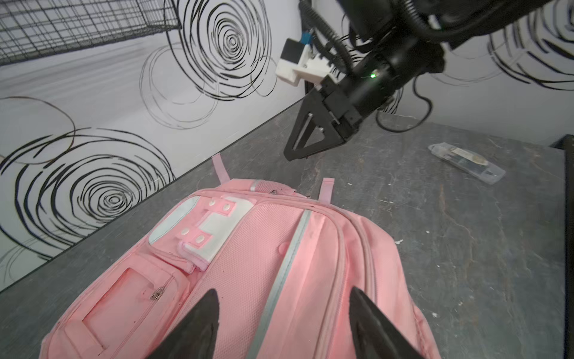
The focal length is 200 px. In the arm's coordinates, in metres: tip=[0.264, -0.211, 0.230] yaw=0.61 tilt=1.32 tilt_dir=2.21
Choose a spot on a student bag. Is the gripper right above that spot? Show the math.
Student bag: at (279, 264)
Spot straight below the gripper: (298, 347)
Offset right in the picture ~ -0.017 m
Offset up in the picture ~ 0.069 m
Picture right, in the arm's axes = (cos(yaw), sin(yaw)) = (cos(0.61), sin(0.61)) = (0.820, 0.573)
Picture up, in the arm's axes = (-sin(yaw), cos(yaw)) = (-0.573, 0.820)
Move = offset right * picture right + offset up * picture up = -0.017 * (0.820, 0.573) + 0.069 * (-0.573, 0.820) = (-0.053, 0.047) m
Goal = tip + move = (0.264, -0.211) + (-0.053, 0.047) = (0.211, -0.164) m
Length of the move = sqrt((-0.053)**2 + 0.047**2) = 0.071 m
Lined up (within 0.02 m)? 0.071 >= 0.02, so no
